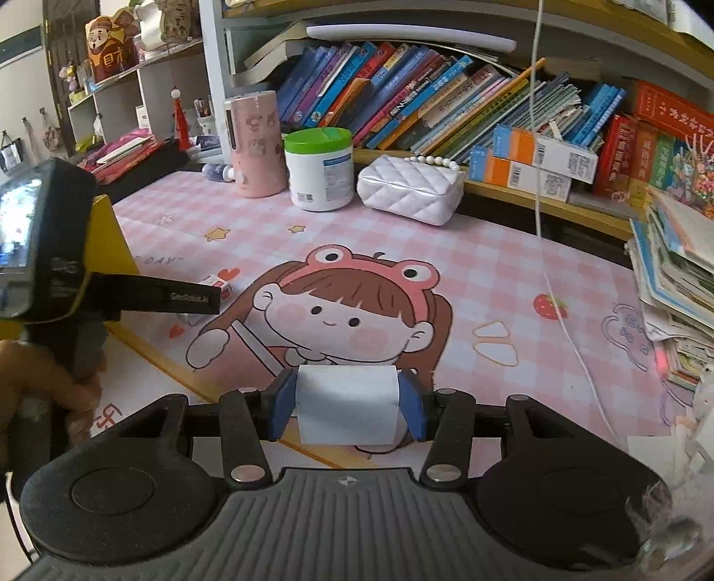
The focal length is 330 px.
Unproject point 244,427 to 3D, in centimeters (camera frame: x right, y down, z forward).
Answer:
(-2.4, 3.2, 7.4)

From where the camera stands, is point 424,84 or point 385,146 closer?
point 424,84

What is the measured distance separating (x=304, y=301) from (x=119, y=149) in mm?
809

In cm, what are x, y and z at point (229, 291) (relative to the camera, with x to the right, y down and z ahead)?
(-12.0, -0.5, 33.3)

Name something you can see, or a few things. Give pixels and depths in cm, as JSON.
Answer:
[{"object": "plain white rectangular block", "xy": [347, 409], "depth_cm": 13.7}]

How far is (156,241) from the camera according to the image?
436 mm

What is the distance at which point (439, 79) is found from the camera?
408mm

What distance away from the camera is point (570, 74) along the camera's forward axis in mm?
322

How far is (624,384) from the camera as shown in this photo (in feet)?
0.689

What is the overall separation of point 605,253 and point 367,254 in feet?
1.137

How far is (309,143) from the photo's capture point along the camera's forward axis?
1.291 feet

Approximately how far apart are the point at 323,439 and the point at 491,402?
5.57 inches

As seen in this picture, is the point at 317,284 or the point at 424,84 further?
the point at 424,84

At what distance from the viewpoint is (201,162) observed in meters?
0.745

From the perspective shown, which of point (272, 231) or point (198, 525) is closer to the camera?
point (198, 525)

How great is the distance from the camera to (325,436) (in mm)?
143

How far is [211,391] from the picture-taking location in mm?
242

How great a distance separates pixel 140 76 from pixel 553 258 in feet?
3.495
